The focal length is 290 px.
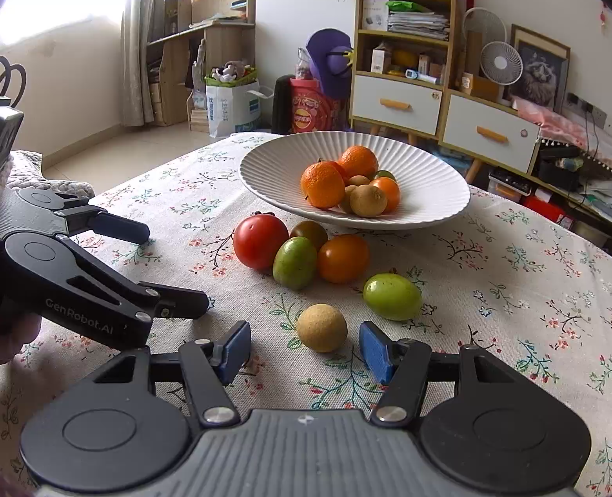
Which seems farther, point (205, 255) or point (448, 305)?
point (205, 255)

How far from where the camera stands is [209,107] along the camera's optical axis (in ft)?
4.616

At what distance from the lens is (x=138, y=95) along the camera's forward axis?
1619mm

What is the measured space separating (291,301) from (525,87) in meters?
1.293

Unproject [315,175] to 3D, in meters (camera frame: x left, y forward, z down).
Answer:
(-0.007, 0.209, -0.053)

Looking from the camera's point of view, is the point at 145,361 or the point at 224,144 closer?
the point at 145,361

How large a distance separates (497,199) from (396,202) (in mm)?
177

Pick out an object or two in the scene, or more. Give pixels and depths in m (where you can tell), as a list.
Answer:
- knitted cushion (46, 184)
- orange fruit (342, 258): 0.178 m
- red tomato (260, 242): 0.184 m
- small round tan fruit (322, 328): 0.139 m
- green fruit (295, 262): 0.170 m
- white ribbed plate (275, 167): 0.269 m

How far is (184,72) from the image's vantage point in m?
1.697

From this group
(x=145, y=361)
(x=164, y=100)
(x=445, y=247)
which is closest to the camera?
(x=145, y=361)

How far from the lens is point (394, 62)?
971 mm

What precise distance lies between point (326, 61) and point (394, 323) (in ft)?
4.033

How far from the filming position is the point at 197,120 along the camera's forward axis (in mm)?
1590

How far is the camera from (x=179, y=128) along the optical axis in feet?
5.714

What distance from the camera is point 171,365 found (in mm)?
79

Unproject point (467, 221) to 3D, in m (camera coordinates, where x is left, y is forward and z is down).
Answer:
(-0.157, 0.253, -0.028)

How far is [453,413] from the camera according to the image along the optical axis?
0.166ft

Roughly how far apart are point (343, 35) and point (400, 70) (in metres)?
0.340
